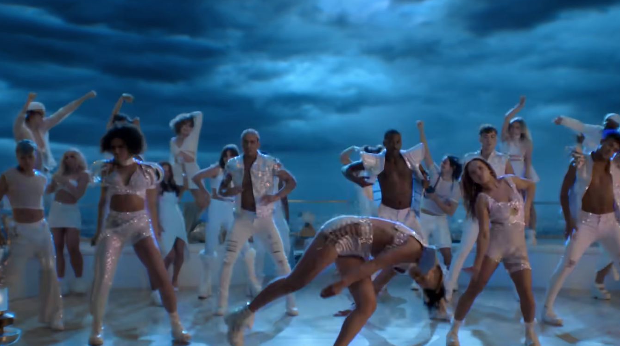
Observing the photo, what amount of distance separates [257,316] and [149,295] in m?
1.80

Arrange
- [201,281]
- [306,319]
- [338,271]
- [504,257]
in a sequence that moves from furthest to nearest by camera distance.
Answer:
[201,281] > [306,319] > [504,257] > [338,271]

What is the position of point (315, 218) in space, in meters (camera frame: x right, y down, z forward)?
(0.07, 0.58, 8.10)

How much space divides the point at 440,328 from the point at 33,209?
346cm

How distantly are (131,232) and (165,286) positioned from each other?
0.47 meters

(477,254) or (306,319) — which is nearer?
(477,254)

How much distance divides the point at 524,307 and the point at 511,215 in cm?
67

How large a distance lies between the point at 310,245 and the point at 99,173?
1919mm

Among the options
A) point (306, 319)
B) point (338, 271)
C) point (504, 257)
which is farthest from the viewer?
point (306, 319)

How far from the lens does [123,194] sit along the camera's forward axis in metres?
4.71

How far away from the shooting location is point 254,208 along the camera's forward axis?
18.7 ft

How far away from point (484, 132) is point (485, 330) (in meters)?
2.04

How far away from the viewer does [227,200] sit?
6843mm

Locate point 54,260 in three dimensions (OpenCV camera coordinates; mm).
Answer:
(-2075, 713, 5259)

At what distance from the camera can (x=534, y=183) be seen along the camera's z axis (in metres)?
5.22

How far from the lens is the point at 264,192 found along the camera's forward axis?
5737mm

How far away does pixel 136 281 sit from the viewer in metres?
7.69

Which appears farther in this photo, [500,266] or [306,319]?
[500,266]

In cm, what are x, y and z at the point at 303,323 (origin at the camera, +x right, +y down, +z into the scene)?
(-6, 131, 555)

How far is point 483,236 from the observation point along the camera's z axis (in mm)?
4446

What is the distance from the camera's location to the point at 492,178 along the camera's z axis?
462cm

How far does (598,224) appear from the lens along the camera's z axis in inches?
209
